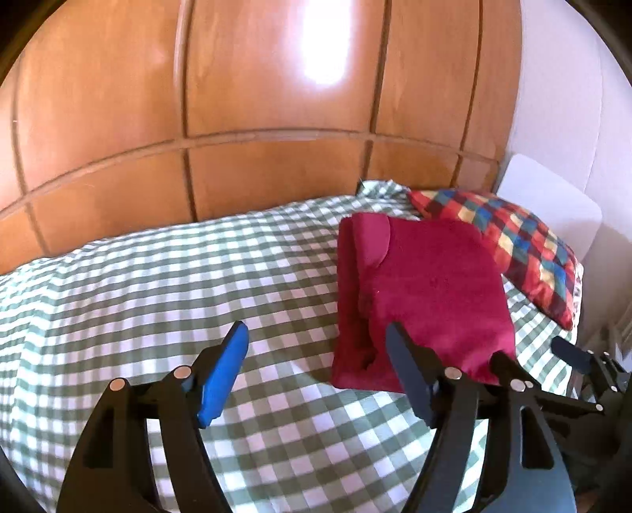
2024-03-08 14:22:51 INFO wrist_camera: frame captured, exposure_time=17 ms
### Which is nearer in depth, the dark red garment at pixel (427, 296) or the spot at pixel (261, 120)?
The dark red garment at pixel (427, 296)

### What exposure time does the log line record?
The log line records an exposure time of 17 ms.

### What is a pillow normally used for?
A pillow is normally used to support the head while a person rests or sleeps.

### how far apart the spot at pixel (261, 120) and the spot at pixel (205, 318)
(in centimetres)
Roughly 35 centimeters

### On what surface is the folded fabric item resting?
A bed with a checked sheet

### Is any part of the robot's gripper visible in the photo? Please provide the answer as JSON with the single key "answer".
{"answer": "yes"}

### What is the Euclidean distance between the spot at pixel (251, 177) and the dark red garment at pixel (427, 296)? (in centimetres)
Roughly 39 centimeters

